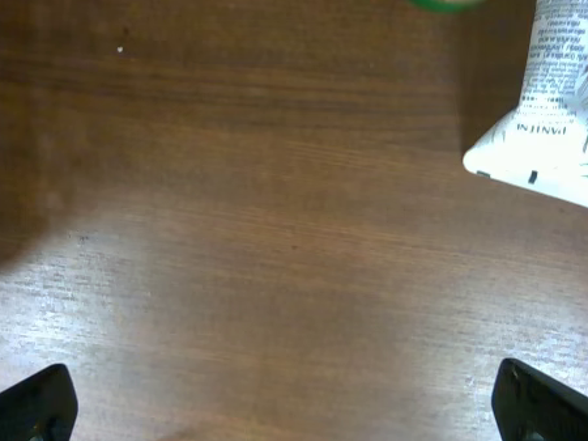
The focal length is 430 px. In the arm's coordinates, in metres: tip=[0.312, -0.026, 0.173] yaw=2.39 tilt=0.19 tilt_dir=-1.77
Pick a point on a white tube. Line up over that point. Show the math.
White tube: pixel (545, 149)
Where the gripper would land: (314, 205)
Offset right in the image ≈ 0.112 m
Offset up in the image ≈ 0.042 m
Image right, in the arm's axes = (cos(yaw), sin(yaw)) = (cos(2.39), sin(2.39)) = (-0.731, 0.683)
Image up, in the arm's axes = (-sin(yaw), cos(yaw)) = (-0.683, -0.731)
Move = offset right × image right + offset up × image up = 0.112 × (-0.731, 0.683) + 0.042 × (-0.683, -0.731) = (-0.111, 0.046) m
Goal = tip + move = (0.312, -0.026) + (-0.111, 0.046) = (0.201, 0.020) m
Length of the move = √((-0.111)² + 0.046²) = 0.120 m
Already lined up (within 0.02 m)? 0.120 ≥ 0.02, so no
